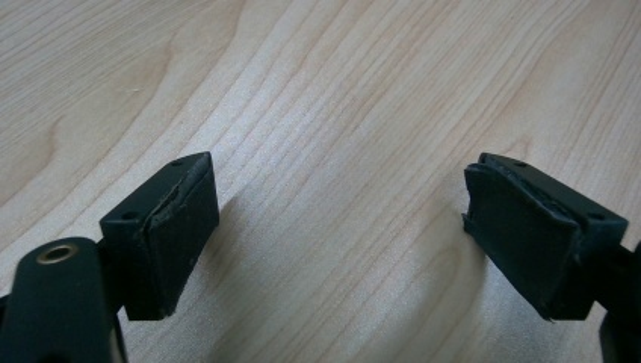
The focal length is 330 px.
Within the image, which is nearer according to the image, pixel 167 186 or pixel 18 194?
pixel 167 186

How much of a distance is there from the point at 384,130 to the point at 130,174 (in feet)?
0.285

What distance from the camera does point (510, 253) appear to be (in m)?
0.073

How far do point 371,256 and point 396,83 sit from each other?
0.217 feet

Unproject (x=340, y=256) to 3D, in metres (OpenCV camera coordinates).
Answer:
(0.006, 0.022, 0.097)

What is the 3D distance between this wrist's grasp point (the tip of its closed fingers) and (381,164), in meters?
0.013

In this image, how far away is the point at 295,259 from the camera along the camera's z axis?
0.096 meters

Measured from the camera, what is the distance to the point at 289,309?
0.298 feet

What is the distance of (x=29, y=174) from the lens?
10.7 cm

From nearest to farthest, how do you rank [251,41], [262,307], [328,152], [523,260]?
[523,260] < [262,307] < [328,152] < [251,41]

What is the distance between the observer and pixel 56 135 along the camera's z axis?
0.373 feet

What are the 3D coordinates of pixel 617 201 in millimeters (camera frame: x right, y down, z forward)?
(95, 6, 104)

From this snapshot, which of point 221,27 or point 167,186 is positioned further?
point 221,27

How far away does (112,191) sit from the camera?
0.345 feet

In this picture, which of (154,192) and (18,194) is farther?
(18,194)

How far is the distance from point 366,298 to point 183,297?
51 millimetres

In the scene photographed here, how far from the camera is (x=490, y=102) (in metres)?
0.120

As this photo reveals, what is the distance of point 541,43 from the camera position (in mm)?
133

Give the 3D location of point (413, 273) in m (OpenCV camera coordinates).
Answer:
(0.027, 0.026, 0.095)

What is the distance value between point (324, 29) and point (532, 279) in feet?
0.378

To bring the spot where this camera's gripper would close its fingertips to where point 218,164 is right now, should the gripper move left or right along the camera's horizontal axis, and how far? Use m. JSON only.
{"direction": "left", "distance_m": 0.044}

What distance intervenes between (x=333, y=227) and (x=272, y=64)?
0.227 feet

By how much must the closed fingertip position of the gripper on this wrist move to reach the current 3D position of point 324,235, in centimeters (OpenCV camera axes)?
(-0.9, 1.4, -1.2)

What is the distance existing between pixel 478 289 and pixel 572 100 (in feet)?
0.271

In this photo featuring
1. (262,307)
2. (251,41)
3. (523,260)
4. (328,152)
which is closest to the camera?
(523,260)

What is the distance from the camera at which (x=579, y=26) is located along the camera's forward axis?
0.137m

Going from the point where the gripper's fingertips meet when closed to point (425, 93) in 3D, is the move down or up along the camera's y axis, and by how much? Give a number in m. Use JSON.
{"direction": "up", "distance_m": 0.035}
